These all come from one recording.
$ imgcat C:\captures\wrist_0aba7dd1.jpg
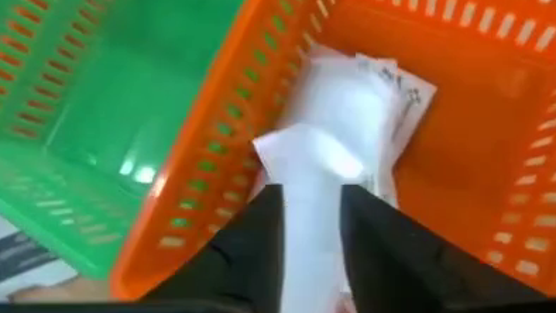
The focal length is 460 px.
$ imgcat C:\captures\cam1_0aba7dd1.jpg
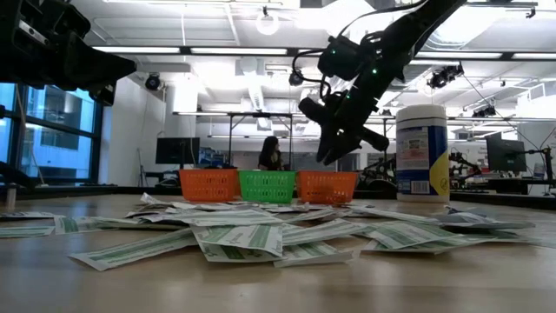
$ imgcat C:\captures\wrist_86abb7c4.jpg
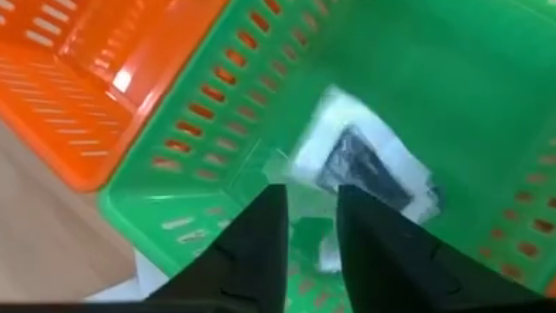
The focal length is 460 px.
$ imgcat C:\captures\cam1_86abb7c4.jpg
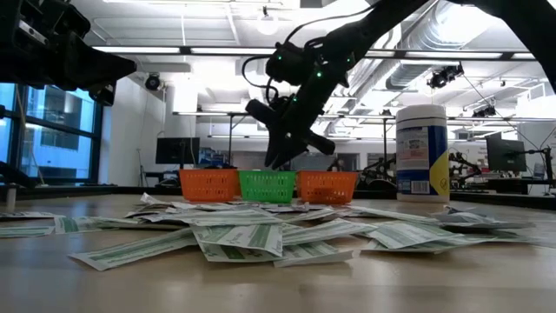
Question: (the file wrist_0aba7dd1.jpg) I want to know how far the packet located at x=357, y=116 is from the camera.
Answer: 161 millimetres.

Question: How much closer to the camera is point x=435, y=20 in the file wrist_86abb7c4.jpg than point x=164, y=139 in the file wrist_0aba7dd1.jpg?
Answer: 40 millimetres.

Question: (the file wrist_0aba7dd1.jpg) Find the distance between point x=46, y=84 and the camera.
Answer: 213 millimetres.

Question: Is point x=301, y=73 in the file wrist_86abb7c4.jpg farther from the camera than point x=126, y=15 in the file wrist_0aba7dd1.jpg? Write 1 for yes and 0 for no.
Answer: 0

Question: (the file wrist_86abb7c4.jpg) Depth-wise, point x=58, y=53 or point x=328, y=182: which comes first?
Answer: Point x=328, y=182.

